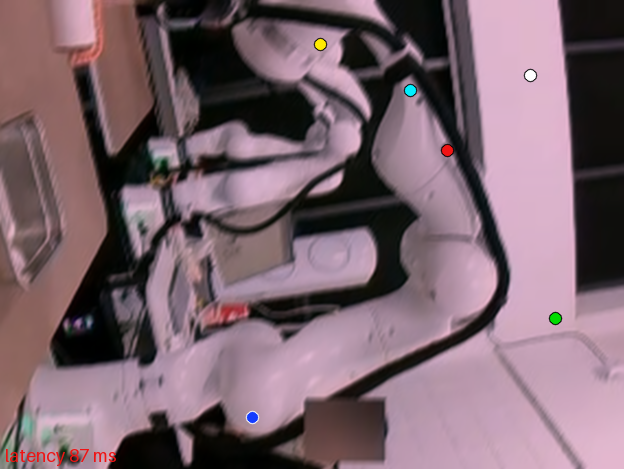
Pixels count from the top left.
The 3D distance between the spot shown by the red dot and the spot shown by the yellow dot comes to 8.3 inches.
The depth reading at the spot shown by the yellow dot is 39.7 inches.
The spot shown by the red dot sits 38.2 inches from the camera.
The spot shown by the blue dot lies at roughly 42.8 inches from the camera.
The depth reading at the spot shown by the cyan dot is 37.7 inches.
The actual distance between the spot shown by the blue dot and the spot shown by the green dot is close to 175.8 inches.
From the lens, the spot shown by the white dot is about 188.2 inches away.
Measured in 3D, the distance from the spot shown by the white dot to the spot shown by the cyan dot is 161.6 inches.
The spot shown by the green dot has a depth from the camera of 204.4 inches.
